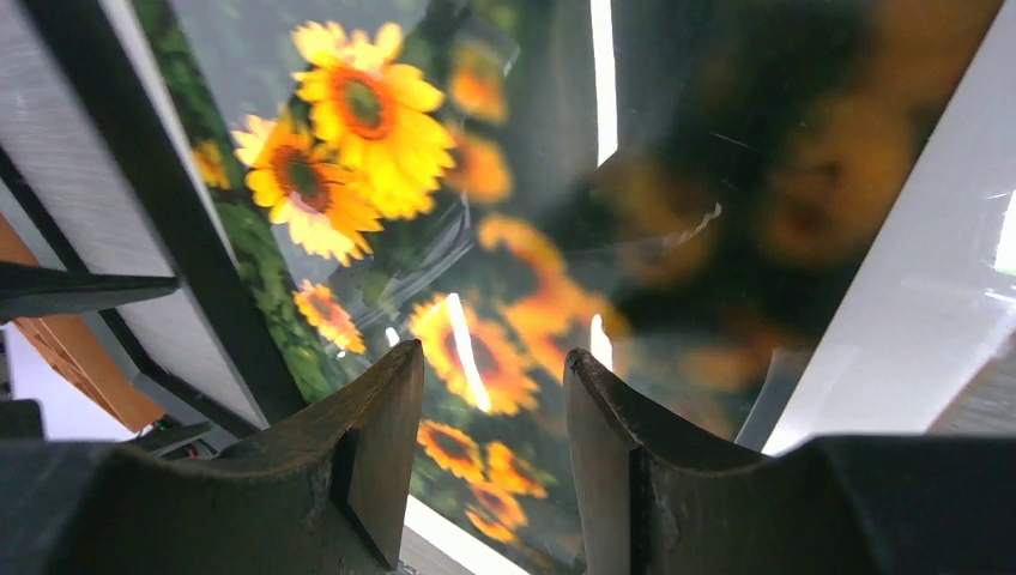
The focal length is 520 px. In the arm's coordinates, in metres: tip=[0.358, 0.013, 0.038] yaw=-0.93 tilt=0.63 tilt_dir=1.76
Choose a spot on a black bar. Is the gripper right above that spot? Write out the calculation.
Black bar: pixel (185, 215)
Spot straight below the gripper: (528, 318)
Error right in the image ~ -0.188 m
Error up in the image ~ -0.012 m (as if seen from straight overhead; perspective puts the point's pixel above the landing spot)
Image right, in the arm's axes = (cos(yaw), sin(yaw)) = (cos(-0.93), sin(-0.93)) = (0.598, -0.802)
Image up, in the arm's axes = (-sin(yaw), cos(yaw)) = (0.802, 0.598)
Move = error right * image right + error up * image up = -0.188 * (0.598, -0.802) + (-0.012) * (0.802, 0.598) = (-0.122, 0.144) m
Goal = tip + move = (0.358, 0.013) + (-0.122, 0.144) = (0.236, 0.157) m
Length of the move = sqrt((-0.122)**2 + 0.144**2) = 0.189 m
Lined up (within 0.02 m)? 0.189 >= 0.02, so no
